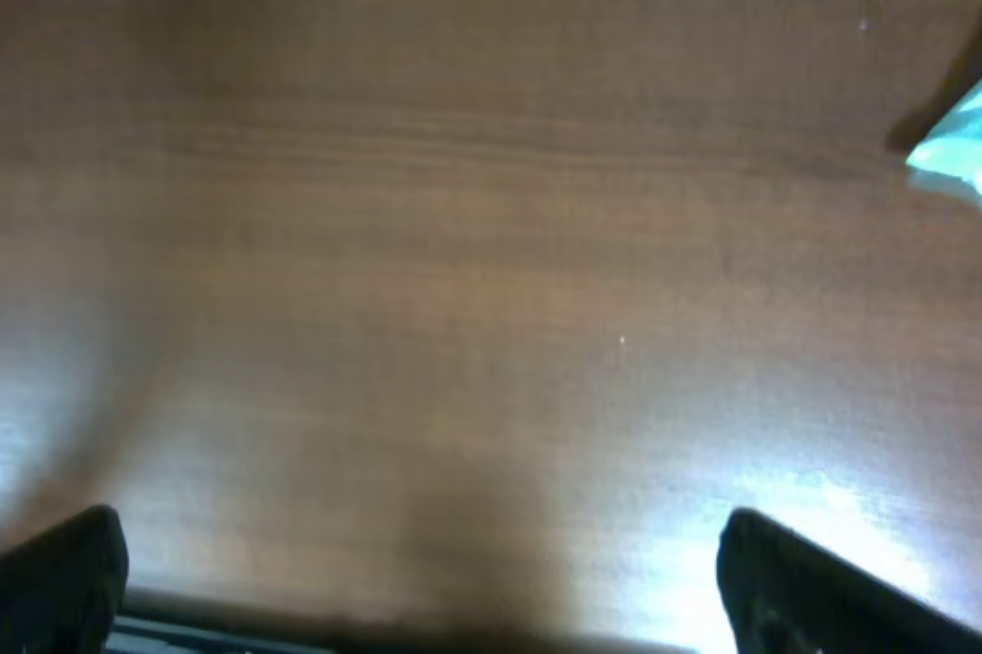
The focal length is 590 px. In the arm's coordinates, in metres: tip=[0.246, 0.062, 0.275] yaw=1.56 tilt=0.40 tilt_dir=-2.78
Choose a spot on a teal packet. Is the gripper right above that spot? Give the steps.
Teal packet: pixel (955, 160)
Where the gripper would land: (485, 354)
Offset right in the image ~ 0.254 m
Offset up in the image ~ 0.114 m
Image right, in the arm's axes = (cos(yaw), sin(yaw)) = (cos(1.56), sin(1.56)) = (0.011, 1.000)
Image up, in the arm's axes = (-sin(yaw), cos(yaw)) = (-1.000, 0.011)
Move = offset right * image right + offset up * image up = 0.254 * (0.011, 1.000) + 0.114 * (-1.000, 0.011) = (-0.111, 0.255) m
Goal = tip + move = (0.246, 0.062) + (-0.111, 0.255) = (0.135, 0.317) m
Length of the move = sqrt((-0.111)**2 + 0.255**2) = 0.278 m
Lined up (within 0.02 m)? 0.278 >= 0.02, so no
